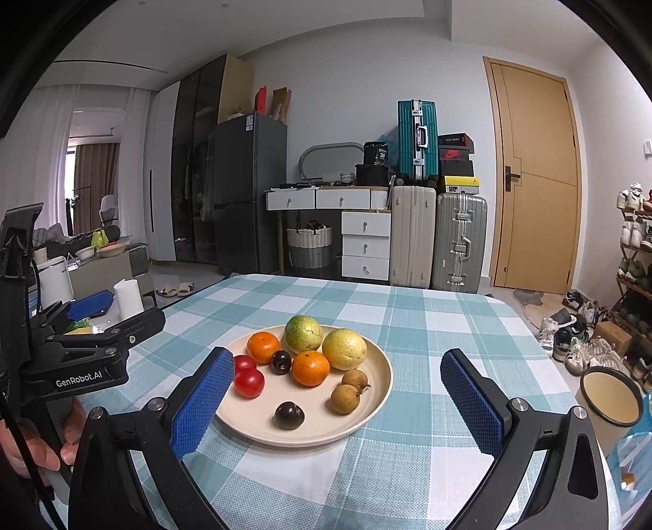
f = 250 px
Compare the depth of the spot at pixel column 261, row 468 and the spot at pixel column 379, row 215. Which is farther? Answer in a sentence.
The spot at pixel column 379, row 215 is farther.
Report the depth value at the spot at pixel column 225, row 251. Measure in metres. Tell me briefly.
Looks like 2.17 meters.
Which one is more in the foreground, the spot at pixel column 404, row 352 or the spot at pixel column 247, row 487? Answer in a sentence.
The spot at pixel column 247, row 487 is the nearer one.
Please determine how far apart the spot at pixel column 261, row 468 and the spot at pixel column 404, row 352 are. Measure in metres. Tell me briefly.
Roughly 0.24 meters in a straight line.
